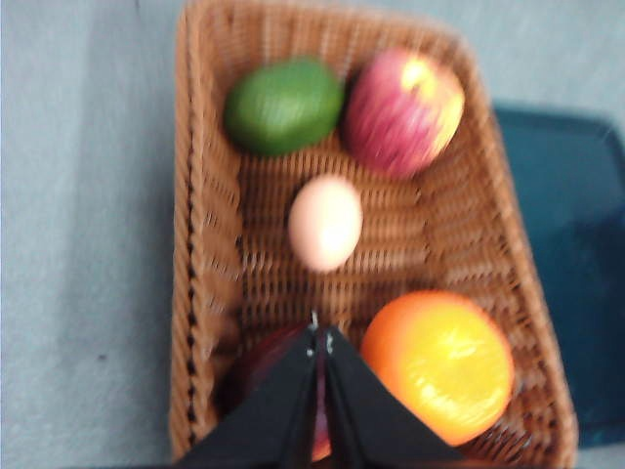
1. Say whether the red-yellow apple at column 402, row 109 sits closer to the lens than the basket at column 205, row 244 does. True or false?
False.
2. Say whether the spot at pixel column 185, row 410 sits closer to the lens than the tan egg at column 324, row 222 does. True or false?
True.
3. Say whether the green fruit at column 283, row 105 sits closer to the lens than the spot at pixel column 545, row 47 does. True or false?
True.
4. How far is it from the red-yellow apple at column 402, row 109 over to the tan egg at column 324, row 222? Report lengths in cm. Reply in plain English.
The tan egg at column 324, row 222 lies at a distance from the red-yellow apple at column 402, row 109 of about 7.9 cm.
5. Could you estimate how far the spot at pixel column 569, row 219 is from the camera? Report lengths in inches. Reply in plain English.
Looking through the camera, the spot at pixel column 569, row 219 is about 14.3 in away.
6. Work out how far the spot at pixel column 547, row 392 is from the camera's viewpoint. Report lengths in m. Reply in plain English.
Along the camera's viewing axis, the spot at pixel column 547, row 392 is 0.238 m out.
